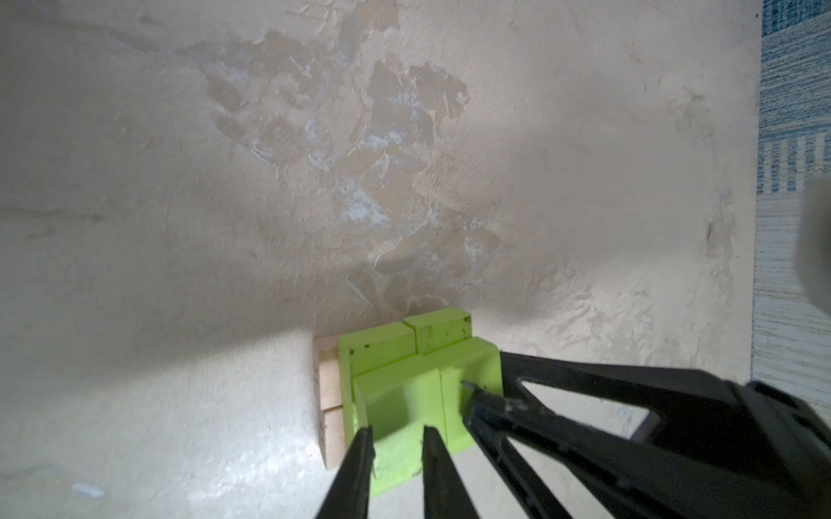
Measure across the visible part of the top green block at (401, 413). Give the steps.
Physical size ~ 4.2 cm
Edge pixels: (392, 363), (413, 475)
Size in pixels = sqrt((413 - 392)**2 + (475 - 363)**2) = 114 px
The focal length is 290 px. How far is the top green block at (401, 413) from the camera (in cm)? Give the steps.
Distance = focal length * physical size / size in pixels = 290 * 4.2 / 114 = 10.7 cm
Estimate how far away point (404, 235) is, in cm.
15.2
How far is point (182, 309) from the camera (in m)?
0.11
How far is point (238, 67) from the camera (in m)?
0.12
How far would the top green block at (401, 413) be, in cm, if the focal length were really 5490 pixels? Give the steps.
Distance = focal length * physical size / size in pixels = 5490 * 4.2 / 114 = 202.3 cm
